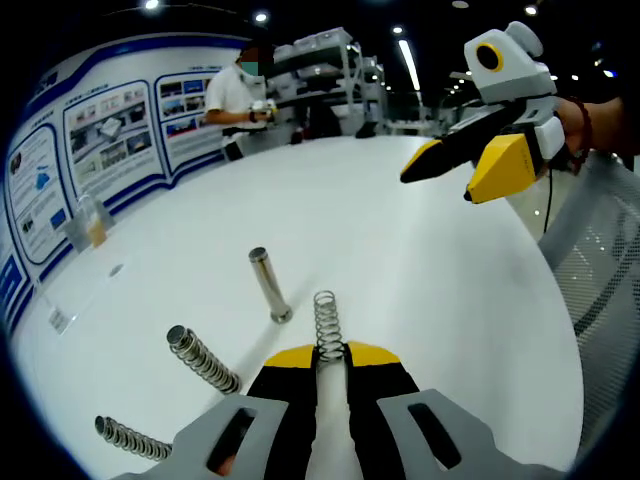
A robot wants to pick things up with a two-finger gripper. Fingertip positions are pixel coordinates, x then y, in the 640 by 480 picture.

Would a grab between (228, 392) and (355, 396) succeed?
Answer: No

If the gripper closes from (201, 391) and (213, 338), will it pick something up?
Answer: Yes

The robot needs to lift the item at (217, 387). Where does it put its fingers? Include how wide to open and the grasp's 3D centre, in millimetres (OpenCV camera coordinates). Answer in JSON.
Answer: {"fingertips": [[170, 356], [254, 370]], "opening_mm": 60, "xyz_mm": [-65, 65, 89]}

